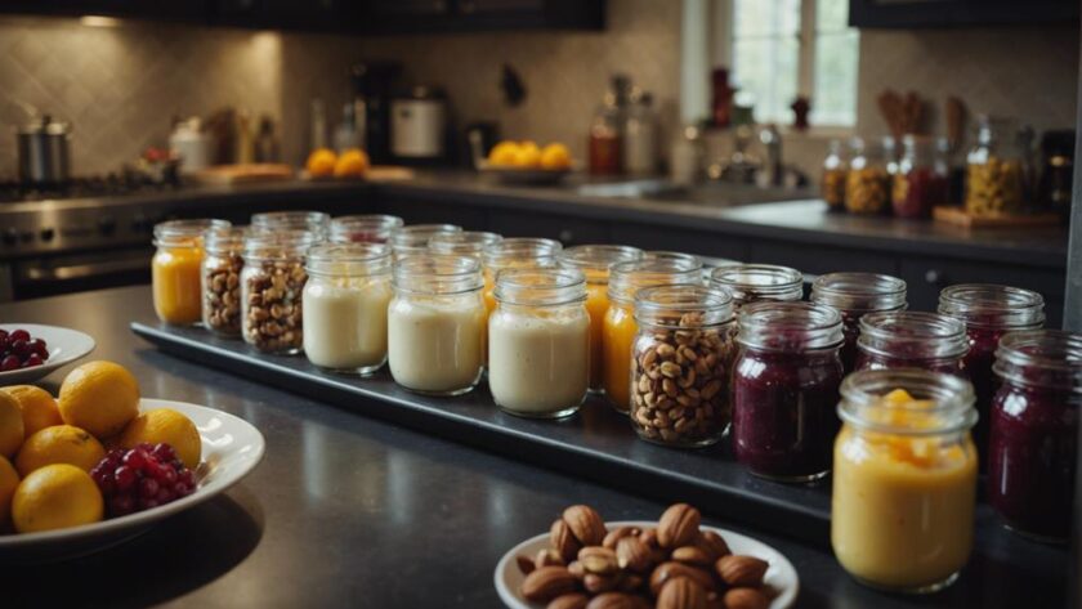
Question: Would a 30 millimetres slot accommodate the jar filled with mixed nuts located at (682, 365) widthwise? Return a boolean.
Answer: False

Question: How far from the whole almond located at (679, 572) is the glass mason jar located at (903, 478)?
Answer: 127 millimetres

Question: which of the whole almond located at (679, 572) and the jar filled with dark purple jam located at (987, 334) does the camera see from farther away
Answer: The jar filled with dark purple jam

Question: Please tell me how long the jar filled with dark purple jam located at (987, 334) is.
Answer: 111 millimetres

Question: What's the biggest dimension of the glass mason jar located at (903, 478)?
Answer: 113 millimetres

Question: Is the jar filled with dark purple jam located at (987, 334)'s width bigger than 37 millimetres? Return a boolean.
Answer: True

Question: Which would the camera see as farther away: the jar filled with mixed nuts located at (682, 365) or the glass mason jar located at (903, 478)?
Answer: The jar filled with mixed nuts

